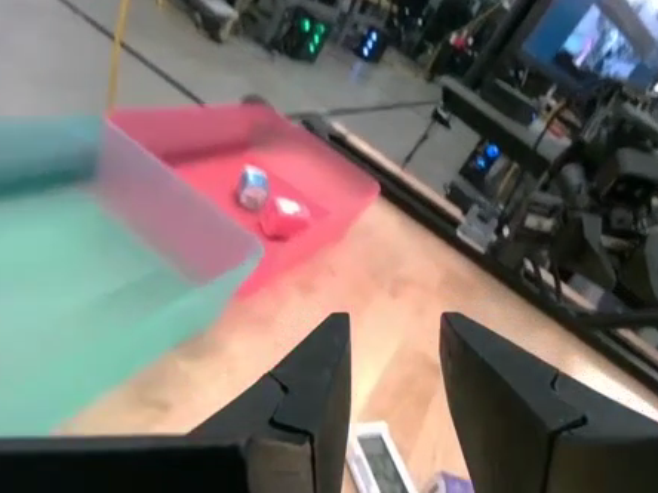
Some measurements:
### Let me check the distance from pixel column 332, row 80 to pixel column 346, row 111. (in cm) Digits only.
82.4

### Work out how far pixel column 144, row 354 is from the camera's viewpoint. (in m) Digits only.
0.290

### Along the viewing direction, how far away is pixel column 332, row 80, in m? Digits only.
4.758

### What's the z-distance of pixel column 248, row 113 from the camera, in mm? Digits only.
587

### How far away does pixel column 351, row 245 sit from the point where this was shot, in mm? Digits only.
565

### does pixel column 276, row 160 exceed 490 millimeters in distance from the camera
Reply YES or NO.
YES

